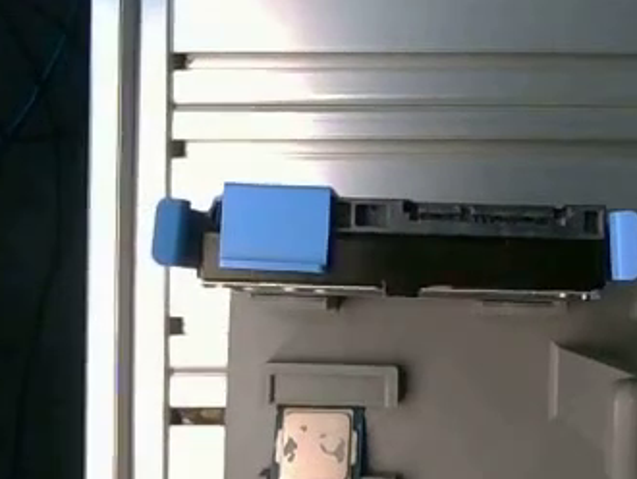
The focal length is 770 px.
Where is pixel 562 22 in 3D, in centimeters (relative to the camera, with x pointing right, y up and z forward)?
(11.1, 9.9, 33.7)

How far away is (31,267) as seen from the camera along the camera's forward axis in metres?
1.212

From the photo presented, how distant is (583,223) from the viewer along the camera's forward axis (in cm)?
18.1

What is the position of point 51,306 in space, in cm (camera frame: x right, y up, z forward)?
(-39.3, -10.0, 120.6)

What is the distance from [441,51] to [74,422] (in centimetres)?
100.8

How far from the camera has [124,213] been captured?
0.358 metres

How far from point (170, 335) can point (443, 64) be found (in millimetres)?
173

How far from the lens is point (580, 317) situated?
0.322 m

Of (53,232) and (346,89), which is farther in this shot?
(53,232)

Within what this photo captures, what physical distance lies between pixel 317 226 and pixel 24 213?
3.682 feet

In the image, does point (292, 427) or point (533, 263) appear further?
point (292, 427)

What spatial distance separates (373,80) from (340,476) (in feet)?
0.570

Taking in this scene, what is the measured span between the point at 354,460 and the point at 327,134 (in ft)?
0.471

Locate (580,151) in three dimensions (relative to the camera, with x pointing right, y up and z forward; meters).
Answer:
(0.118, 0.040, 0.333)

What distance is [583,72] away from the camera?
335mm

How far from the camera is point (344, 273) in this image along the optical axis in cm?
18.9

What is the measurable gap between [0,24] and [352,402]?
3.654ft

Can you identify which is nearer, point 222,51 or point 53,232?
point 222,51

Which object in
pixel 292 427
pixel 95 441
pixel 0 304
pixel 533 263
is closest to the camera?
pixel 533 263

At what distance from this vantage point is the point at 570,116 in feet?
1.097

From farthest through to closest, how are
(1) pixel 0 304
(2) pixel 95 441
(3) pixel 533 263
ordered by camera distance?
(1) pixel 0 304 → (2) pixel 95 441 → (3) pixel 533 263

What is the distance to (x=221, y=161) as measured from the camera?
0.355 m

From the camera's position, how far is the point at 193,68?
361mm
